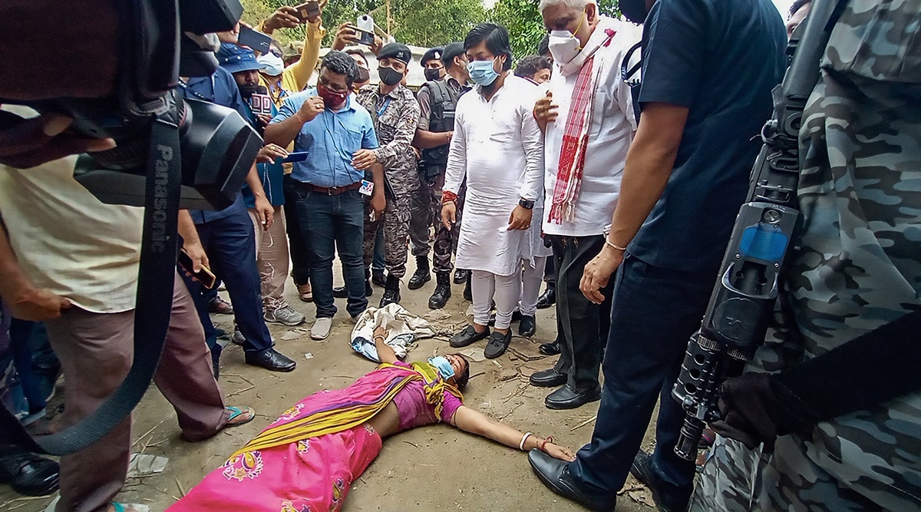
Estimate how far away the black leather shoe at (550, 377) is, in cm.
285.7
